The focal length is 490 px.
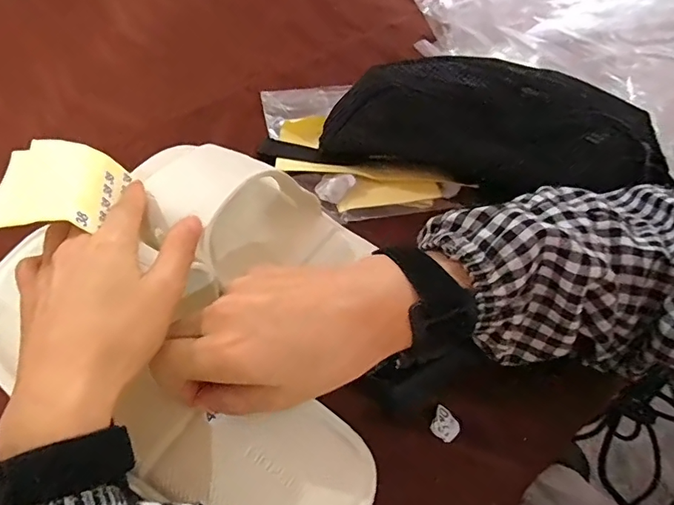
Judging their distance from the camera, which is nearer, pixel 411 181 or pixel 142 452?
pixel 142 452

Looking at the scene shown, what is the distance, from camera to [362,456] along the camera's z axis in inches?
10.68

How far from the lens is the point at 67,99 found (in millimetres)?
447

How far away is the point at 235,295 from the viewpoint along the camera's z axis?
0.249 metres

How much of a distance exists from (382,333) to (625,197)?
221mm

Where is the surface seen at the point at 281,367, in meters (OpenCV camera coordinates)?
(-0.027, 0.056, 0.234)

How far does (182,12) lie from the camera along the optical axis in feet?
1.782

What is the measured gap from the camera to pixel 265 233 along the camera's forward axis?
0.355 meters

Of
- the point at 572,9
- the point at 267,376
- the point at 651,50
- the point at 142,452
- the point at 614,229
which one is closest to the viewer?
the point at 267,376

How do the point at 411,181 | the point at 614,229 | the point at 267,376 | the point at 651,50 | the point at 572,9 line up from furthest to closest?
the point at 572,9, the point at 651,50, the point at 411,181, the point at 614,229, the point at 267,376

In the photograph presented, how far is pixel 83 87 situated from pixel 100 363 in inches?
14.27

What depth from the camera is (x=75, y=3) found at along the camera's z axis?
0.545 metres

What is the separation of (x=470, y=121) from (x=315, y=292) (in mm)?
261

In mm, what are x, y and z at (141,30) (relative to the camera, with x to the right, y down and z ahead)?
(-216, -246, 522)

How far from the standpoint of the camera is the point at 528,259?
0.823 ft

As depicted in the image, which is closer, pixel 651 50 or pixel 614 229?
pixel 614 229

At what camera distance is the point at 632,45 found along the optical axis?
0.499 metres

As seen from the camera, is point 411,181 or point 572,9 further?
point 572,9

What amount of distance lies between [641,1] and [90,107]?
563mm

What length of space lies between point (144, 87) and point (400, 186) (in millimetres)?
276

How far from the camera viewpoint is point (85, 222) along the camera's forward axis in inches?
10.21

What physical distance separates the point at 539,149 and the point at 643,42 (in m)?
0.186

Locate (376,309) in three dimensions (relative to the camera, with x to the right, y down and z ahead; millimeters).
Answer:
(19, 28, 243)
